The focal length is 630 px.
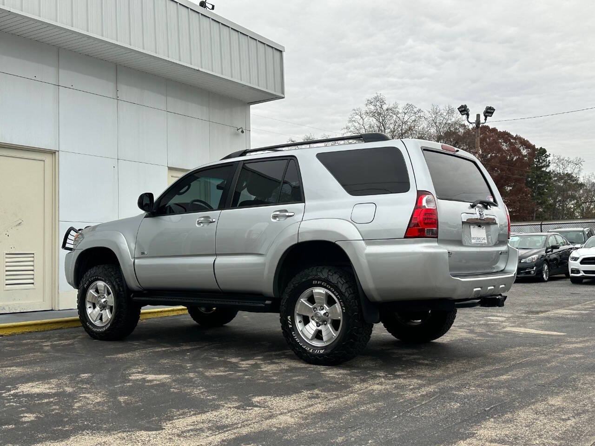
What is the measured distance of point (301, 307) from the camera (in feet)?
19.7

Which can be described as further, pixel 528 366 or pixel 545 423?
pixel 528 366

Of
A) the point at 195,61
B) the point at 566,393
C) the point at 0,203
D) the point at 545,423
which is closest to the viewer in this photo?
the point at 545,423

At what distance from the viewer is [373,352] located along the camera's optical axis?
6.74m

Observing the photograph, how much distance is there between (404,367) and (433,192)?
170cm

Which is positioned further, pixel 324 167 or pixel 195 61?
pixel 195 61

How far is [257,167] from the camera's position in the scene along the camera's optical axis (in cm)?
678

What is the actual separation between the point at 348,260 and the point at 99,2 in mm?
6779

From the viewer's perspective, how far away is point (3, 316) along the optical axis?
9.39 meters

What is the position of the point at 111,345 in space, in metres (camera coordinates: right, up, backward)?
(-2.19, -1.45, -7.41)

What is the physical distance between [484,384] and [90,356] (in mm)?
4042

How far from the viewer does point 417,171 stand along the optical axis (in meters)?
5.61

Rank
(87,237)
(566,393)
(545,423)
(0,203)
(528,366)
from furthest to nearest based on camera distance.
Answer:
(0,203), (87,237), (528,366), (566,393), (545,423)

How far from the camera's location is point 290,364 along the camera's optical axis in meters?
6.13

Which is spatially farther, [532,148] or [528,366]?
[532,148]

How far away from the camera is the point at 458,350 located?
6.81 metres

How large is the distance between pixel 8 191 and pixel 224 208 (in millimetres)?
4858

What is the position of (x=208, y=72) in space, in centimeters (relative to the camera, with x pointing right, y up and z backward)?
(-171, 290, -1214)

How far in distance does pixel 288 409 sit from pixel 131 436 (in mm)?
1130

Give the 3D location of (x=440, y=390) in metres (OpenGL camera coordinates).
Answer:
(1.13, -1.32, -4.94)

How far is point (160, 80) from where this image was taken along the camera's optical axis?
12.4 meters

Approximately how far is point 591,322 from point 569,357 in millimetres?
3245

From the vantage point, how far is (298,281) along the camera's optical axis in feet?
19.8
